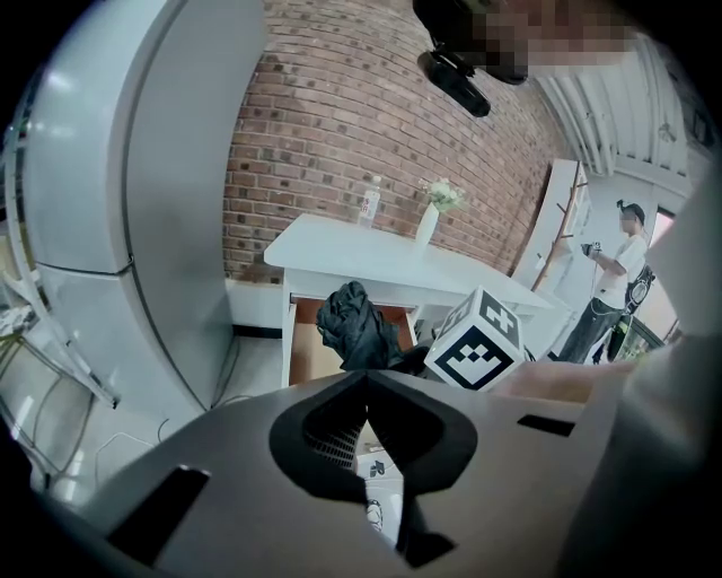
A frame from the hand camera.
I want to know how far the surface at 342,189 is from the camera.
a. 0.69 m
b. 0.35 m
a
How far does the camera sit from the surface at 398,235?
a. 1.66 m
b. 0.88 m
b
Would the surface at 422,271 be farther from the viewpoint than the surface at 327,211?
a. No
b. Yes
a
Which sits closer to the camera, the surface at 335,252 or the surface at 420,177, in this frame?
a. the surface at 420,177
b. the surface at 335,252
b
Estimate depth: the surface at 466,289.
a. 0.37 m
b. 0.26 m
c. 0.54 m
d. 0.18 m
a
